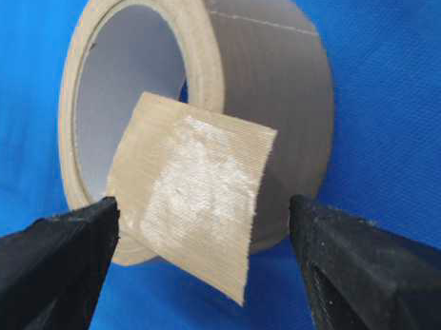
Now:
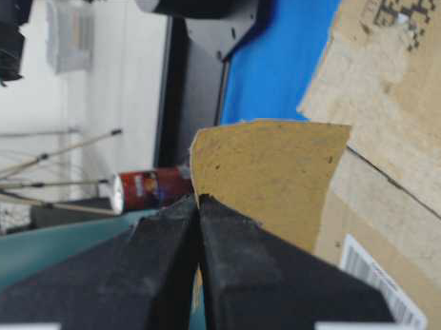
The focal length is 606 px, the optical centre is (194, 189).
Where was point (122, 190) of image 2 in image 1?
out of view
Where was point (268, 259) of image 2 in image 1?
on the gripper
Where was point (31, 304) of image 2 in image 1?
on the gripper
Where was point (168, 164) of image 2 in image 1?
out of view
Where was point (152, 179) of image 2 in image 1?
out of view
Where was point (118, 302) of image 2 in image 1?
on the gripper
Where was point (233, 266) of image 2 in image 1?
on the gripper
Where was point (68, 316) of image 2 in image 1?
on the gripper
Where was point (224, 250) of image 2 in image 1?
on the gripper
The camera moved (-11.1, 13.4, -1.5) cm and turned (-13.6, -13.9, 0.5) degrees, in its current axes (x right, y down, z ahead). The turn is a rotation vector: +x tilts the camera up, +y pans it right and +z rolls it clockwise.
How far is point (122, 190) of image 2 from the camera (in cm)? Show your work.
In image 1: out of view, so can't triangulate
Depth by eye ≈ 57.3 cm
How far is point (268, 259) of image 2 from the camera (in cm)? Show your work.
In image 1: it moves with the camera, so can't triangulate
Depth by eye ≈ 9.0 cm
